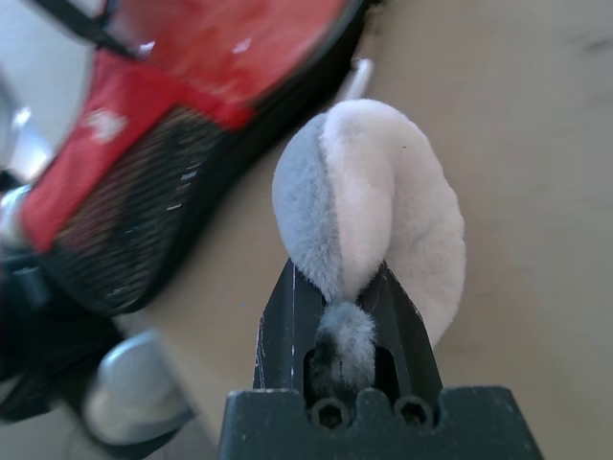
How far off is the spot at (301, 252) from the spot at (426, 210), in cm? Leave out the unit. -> 4.5
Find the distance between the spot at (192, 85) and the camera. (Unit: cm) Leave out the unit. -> 18.6
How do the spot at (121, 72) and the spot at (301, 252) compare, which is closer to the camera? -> spot at (301, 252)
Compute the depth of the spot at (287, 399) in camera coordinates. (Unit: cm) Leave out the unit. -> 6.1
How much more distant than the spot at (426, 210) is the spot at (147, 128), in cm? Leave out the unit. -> 7.0
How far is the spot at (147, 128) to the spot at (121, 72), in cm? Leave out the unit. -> 4.4
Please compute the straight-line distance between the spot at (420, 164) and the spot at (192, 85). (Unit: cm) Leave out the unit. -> 12.5
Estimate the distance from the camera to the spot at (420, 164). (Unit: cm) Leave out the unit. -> 11.8
